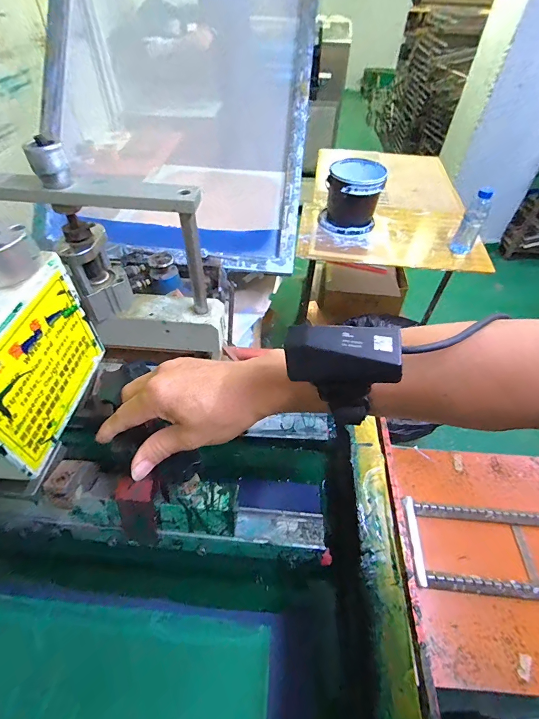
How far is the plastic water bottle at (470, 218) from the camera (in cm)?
115.9
